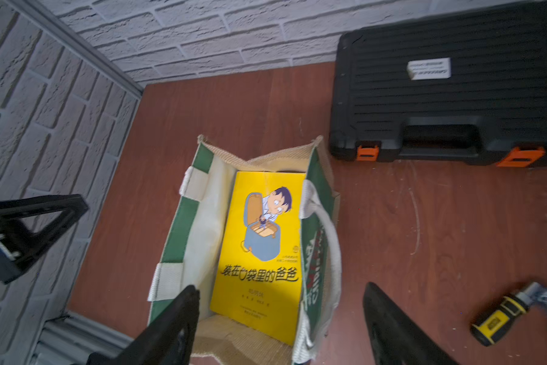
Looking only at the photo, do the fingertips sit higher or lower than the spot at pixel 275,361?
higher
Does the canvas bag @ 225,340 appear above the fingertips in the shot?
no
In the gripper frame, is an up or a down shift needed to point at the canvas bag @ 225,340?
down
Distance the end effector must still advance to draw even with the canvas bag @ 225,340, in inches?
2.8 inches
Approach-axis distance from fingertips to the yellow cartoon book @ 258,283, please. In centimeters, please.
13.1 centimeters
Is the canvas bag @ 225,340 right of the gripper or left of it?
left
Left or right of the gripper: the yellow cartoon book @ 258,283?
left
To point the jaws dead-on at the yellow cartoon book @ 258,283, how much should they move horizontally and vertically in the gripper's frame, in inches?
left 1.5 inches / down 6.1 inches
